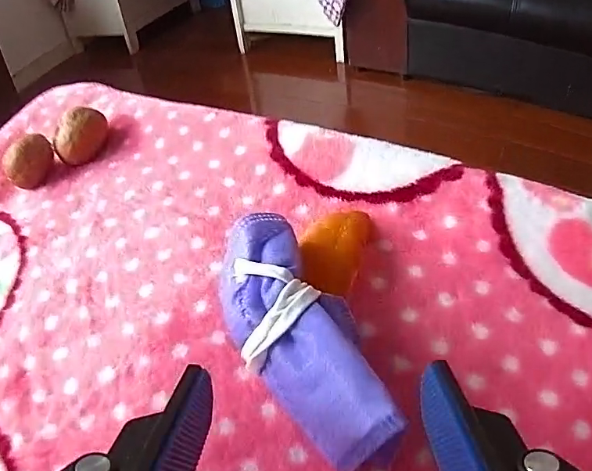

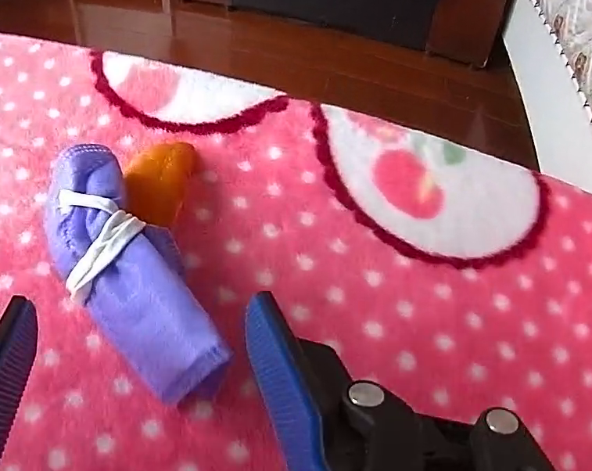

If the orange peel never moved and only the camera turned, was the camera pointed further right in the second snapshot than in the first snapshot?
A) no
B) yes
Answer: B
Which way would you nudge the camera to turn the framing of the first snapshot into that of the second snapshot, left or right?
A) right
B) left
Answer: A
